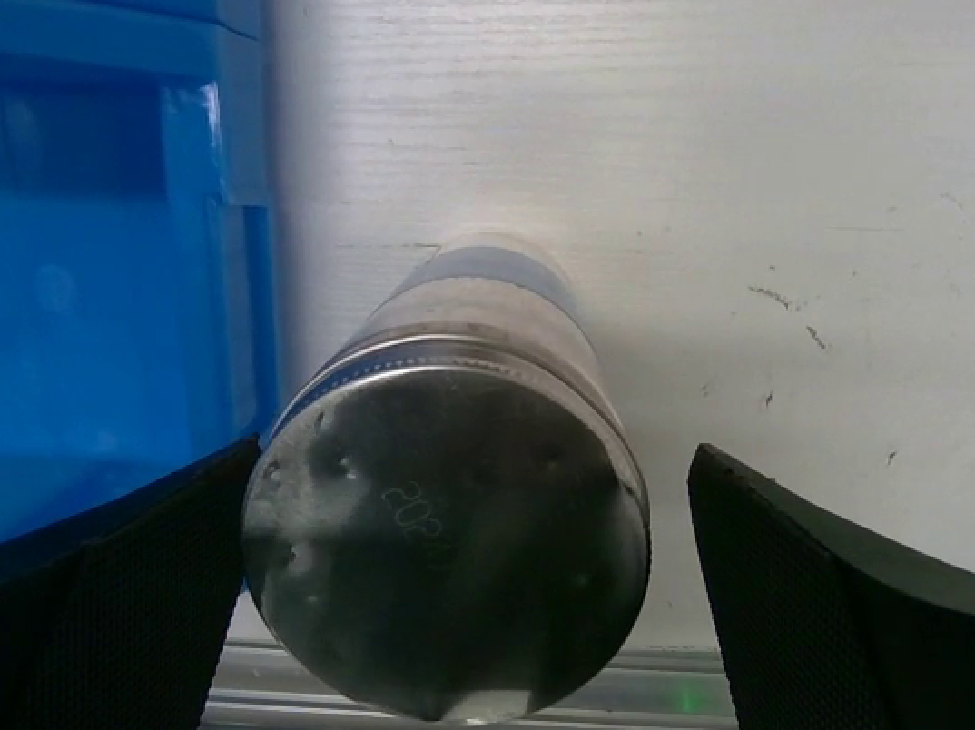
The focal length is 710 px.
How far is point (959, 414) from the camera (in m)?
0.247
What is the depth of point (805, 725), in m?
0.094
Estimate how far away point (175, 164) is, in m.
0.172
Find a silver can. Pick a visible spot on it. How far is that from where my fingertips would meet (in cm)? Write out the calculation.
Where the fingertips would meet: pixel (474, 460), depth ≈ 14.9 cm
Silver can: pixel (445, 520), depth ≈ 9.6 cm
Forward = object depth − fingertip depth = 9.6 − 14.9 = -5.3 cm
Right of the fingertips ≈ -0.2 cm
Down from the fingertips ≈ 0.2 cm
Distance = √(forward² + right² + down²) = √((-5.3)² + (-0.2)² + 0.2²) = 5.3 cm
